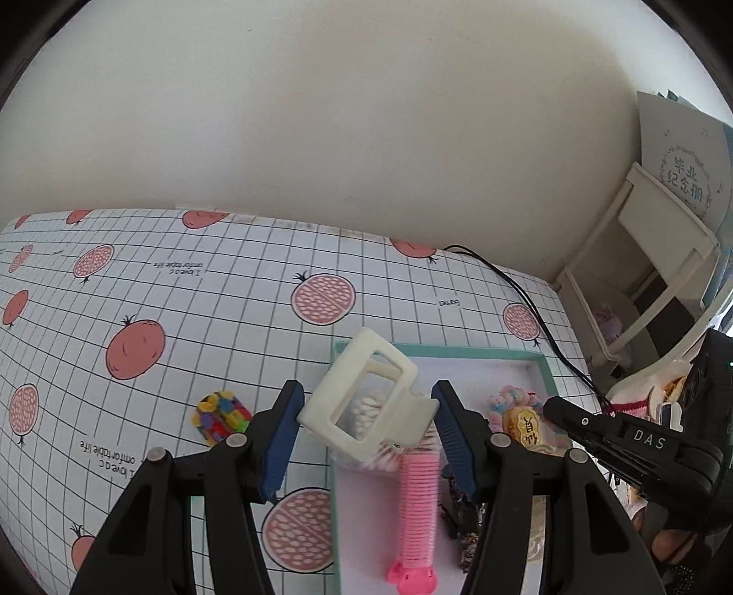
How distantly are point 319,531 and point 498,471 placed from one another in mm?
158

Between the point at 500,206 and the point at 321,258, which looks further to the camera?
the point at 500,206

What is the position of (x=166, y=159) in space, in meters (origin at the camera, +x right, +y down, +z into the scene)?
(-0.320, -0.253, 0.318)

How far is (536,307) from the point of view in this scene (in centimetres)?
34.3

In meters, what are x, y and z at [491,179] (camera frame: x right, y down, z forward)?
(0.195, -0.211, 0.369)

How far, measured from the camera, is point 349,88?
0.901ft

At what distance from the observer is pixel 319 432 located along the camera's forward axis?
9.8 centimetres

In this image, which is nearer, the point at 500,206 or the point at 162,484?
the point at 162,484

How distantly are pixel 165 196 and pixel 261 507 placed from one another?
0.485 meters

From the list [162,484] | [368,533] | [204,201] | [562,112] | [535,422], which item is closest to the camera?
[162,484]

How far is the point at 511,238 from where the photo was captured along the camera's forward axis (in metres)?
0.449

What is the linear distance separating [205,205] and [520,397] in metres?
0.518

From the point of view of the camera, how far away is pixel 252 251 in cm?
30.4

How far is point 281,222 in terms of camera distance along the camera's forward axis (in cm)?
34.4

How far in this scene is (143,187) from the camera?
343 millimetres

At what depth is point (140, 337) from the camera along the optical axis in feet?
0.671

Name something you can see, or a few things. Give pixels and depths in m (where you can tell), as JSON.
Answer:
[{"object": "pink comb clip", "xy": [417, 494], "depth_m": 0.154}, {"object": "yellow snack packet", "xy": [527, 426], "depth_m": 0.209}, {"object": "pastel scrunchie", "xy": [509, 398], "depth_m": 0.232}, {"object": "teal-rimmed tray", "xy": [458, 351], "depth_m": 0.250}, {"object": "white shelf rack", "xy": [642, 256]}, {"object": "checked pomegranate tablecloth", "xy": [183, 298], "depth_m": 0.243}]

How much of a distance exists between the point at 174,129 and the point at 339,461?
1.585 ft
